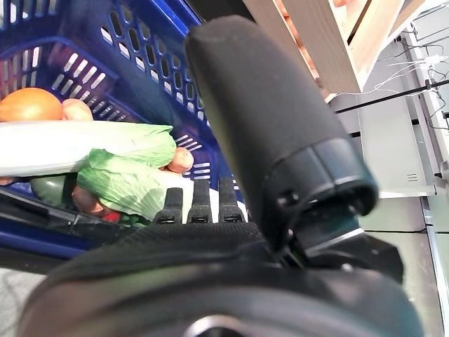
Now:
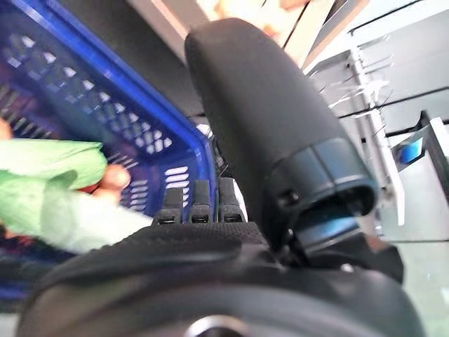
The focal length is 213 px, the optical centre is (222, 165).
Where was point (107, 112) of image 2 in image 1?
[184, 94]
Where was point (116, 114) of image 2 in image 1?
[194, 95]
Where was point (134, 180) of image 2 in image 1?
[196, 162]
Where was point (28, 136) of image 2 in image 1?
[104, 119]
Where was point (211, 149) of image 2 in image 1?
hidden
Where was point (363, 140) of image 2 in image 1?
[415, 122]
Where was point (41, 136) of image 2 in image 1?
[116, 119]
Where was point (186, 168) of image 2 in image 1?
hidden
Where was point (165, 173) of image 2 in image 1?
hidden
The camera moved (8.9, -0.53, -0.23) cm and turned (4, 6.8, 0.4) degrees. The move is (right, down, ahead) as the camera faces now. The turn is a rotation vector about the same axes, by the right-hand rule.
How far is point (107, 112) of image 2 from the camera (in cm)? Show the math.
In image 1: (184, 94)
Lens distortion: small
Corrected for the turn = (184, 94) rotated by (-4, -6.8, -0.4) degrees = (158, 109)
Parallax in x = 158 - 107 = 51 px
Pixels from centre = 158 - 222 = -64 px
Depth = (focal length * move right - pixels from centre * move ahead) / parallax = (213 * 8.9 - (-64) * (-0.23)) / 51 = (1895.7 - 14.72) / 51 = 1880.98 / 51 = 36.9 cm
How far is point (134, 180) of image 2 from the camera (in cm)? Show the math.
In image 1: (196, 162)
Lens distortion: small
Corrected for the turn = (196, 162) rotated by (-4, -6.8, -0.4) degrees = (170, 177)
Parallax in x = 170 - 134 = 36 px
Pixels from centre = 170 - 222 = -52 px
Depth = (focal length * move right - pixels from centre * move ahead) / parallax = (213 * 8.9 - (-52) * (-0.23)) / 36 = (1895.7 - 11.96) / 36 = 1883.74 / 36 = 52.3 cm
